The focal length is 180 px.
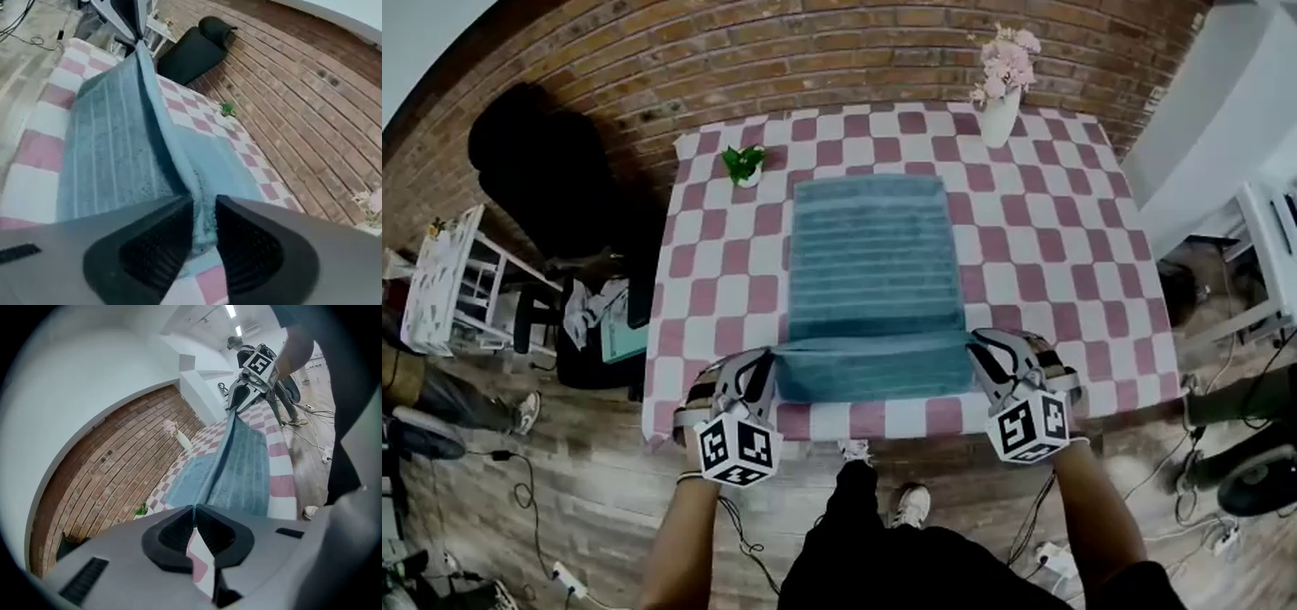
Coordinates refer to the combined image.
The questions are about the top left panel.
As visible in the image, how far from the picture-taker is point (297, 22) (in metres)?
0.669

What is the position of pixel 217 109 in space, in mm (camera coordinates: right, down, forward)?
(127, -202, 833)

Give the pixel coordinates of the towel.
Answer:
(108, 138)

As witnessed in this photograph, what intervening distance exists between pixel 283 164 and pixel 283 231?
0.736 metres

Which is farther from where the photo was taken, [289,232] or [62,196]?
[62,196]

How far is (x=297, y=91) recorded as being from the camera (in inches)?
26.77

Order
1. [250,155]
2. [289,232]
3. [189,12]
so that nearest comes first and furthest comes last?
1. [289,232]
2. [250,155]
3. [189,12]

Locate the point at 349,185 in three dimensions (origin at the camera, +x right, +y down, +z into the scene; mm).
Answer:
(552, 148, 507)

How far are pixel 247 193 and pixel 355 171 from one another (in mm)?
426

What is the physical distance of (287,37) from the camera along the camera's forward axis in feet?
2.361

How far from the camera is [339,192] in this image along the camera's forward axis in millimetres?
535

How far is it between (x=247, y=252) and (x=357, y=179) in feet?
2.241

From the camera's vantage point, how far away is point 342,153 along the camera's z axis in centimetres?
53.4

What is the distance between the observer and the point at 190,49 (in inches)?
42.81

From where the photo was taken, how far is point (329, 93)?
57.3 cm

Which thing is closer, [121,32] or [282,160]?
[121,32]

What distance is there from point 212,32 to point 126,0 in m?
0.954

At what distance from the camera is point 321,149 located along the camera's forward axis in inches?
23.49
